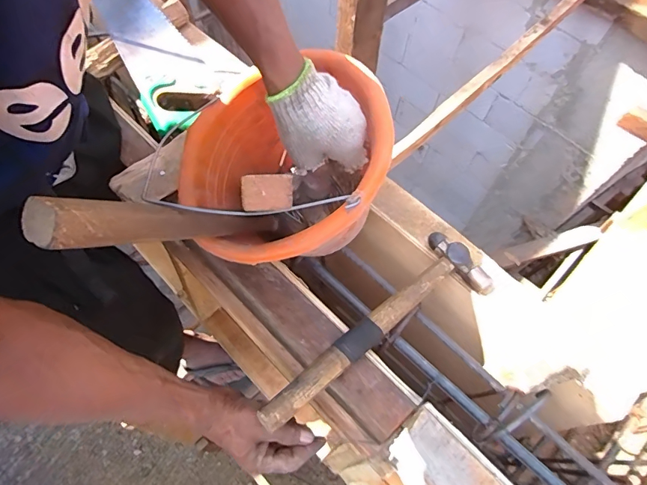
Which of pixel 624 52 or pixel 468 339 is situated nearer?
pixel 468 339

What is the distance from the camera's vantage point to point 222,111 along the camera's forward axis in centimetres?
52.0

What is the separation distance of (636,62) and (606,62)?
0.114 metres

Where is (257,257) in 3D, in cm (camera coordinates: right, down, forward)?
(-6.8, 1.5, 43.5)

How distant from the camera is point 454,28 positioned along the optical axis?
6.880 ft

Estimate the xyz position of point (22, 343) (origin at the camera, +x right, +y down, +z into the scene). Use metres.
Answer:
(-0.239, 0.080, 0.335)

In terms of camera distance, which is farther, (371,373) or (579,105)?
(579,105)

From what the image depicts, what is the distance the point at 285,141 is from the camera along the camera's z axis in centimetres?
44.6

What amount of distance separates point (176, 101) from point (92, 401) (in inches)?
19.26

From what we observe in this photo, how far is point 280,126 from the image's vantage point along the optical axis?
43.7 cm

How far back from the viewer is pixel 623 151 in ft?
5.959

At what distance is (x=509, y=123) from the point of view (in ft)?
7.311

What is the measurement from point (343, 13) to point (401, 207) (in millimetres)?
276

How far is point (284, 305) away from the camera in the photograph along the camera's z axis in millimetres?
520

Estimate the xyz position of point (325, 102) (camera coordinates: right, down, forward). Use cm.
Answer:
(0.2, -14.3, 43.0)

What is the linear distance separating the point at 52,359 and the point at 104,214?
0.137 meters

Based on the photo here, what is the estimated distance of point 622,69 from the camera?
1671mm

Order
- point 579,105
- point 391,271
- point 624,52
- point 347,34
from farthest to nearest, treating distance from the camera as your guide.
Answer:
point 579,105 → point 624,52 → point 391,271 → point 347,34

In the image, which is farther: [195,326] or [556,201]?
[556,201]

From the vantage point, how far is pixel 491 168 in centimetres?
252.2

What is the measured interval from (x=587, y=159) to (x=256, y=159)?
76.78 inches

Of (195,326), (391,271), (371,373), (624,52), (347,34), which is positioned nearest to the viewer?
(371,373)

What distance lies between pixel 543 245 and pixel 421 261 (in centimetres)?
210.6
